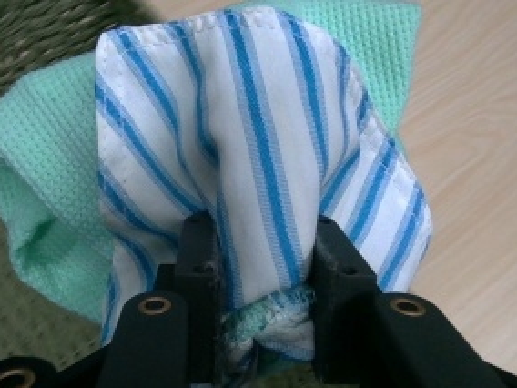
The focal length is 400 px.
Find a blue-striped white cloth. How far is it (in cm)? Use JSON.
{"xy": [244, 137], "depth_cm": 8.5}
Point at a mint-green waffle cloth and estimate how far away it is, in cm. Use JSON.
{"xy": [24, 146], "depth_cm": 10.9}
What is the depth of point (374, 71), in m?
0.12
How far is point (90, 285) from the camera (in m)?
0.14
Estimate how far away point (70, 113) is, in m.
0.11
